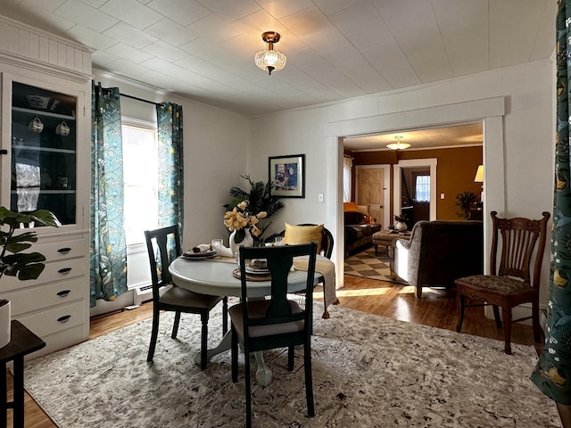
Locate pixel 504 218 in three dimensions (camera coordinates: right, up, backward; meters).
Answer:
(2.14, -0.05, -3.09)

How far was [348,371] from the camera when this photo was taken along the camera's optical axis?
2262 millimetres

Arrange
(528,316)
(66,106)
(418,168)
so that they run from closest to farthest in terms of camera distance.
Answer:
(66,106) < (528,316) < (418,168)

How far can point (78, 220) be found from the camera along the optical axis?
2676 mm

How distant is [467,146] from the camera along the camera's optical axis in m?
7.43

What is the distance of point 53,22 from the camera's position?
7.62 feet

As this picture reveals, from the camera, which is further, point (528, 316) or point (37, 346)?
point (528, 316)

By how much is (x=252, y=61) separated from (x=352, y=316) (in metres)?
2.71

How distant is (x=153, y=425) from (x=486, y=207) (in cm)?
338

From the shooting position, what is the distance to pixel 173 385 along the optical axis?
6.86 ft

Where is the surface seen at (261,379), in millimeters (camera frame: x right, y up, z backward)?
(-157, -1099, -2098)

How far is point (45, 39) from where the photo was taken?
245 centimetres

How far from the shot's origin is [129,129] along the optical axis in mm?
3615

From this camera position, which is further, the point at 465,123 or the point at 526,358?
the point at 465,123

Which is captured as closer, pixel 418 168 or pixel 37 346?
pixel 37 346

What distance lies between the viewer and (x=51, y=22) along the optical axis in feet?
7.62

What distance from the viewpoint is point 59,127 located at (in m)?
2.62

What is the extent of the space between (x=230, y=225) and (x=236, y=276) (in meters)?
0.44

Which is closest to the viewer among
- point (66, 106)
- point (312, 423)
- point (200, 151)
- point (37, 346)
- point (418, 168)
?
point (37, 346)

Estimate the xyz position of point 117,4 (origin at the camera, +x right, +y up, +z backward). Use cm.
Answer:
(-112, 139, -210)

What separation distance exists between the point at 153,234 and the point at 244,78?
6.52 ft

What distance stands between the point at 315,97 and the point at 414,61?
1.39 m

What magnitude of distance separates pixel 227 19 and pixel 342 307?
116 inches
